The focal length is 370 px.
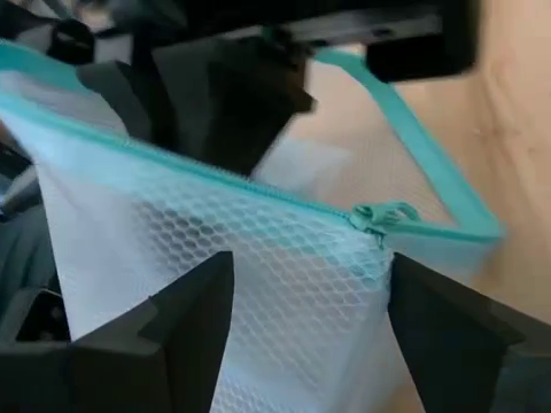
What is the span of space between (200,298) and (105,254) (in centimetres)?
7.2

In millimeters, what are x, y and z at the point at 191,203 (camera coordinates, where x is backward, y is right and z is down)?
(-110, -25, -1)

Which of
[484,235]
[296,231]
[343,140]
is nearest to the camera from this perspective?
[296,231]

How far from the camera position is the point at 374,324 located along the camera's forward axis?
107 mm

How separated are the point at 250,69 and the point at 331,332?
0.296ft

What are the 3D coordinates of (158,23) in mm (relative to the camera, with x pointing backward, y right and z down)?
(-120, -38, -60)

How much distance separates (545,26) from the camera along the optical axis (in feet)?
0.758

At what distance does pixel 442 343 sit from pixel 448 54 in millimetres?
95

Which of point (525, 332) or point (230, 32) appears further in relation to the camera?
point (230, 32)

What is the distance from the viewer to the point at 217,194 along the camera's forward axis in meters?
0.106

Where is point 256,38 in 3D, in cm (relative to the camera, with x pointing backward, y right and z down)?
(-12.8, -0.7, -5.8)

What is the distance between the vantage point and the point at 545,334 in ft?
0.200

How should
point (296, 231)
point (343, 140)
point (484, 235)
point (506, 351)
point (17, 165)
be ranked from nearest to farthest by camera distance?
point (506, 351) < point (296, 231) < point (484, 235) < point (343, 140) < point (17, 165)

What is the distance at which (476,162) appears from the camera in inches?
8.06

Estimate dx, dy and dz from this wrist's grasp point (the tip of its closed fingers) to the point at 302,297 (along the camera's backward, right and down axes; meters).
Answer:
(-0.001, -0.003, 0.009)

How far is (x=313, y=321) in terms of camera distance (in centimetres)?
11.1

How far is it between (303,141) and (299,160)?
1.8cm

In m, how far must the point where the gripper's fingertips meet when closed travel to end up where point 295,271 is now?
0.006

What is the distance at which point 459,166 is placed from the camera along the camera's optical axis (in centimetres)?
20.8

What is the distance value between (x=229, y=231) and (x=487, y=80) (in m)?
0.209

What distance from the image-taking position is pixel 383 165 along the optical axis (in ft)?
0.760

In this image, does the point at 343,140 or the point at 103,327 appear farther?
the point at 343,140

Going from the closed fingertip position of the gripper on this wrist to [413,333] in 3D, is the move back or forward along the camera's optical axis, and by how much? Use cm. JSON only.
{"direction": "back", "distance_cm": 2.2}

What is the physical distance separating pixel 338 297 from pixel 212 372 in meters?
0.041

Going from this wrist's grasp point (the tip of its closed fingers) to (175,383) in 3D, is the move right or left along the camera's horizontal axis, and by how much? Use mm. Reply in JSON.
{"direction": "left", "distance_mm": 28}

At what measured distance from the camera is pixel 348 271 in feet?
0.338
